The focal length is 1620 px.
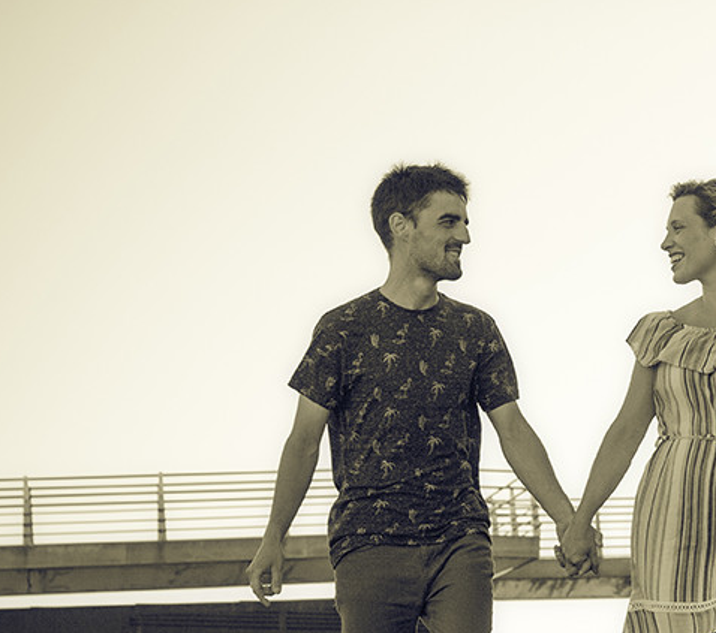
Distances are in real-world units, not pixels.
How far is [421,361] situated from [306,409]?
0.39 meters

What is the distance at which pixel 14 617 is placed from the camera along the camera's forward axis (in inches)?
743

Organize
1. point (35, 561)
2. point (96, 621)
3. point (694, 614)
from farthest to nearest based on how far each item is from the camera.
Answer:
point (35, 561) → point (96, 621) → point (694, 614)

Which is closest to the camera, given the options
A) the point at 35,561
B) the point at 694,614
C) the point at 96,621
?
the point at 694,614

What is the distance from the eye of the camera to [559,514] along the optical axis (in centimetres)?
495

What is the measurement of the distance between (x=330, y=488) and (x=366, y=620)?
605 inches

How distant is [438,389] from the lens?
196 inches

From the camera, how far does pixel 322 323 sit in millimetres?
5109

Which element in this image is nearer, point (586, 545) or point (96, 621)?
point (586, 545)

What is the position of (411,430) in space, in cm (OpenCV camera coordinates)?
(16, 35, 493)

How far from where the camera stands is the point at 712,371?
15.9 feet

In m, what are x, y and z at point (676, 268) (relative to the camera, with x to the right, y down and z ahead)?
(1.00, -0.15, 5.07)

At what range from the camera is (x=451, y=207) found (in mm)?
5153

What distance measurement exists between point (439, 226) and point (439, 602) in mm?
1180

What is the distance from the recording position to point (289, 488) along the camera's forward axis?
503cm

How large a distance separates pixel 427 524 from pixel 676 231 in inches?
47.9

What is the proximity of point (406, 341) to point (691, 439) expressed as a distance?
0.92 metres

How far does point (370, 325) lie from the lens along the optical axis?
5069 mm

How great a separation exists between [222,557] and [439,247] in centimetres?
1707

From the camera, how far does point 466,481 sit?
4.95 metres

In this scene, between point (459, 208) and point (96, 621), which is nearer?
point (459, 208)

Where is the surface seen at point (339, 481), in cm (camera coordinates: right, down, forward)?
(-6, 51, 502)

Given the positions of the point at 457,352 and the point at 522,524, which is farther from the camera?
the point at 522,524
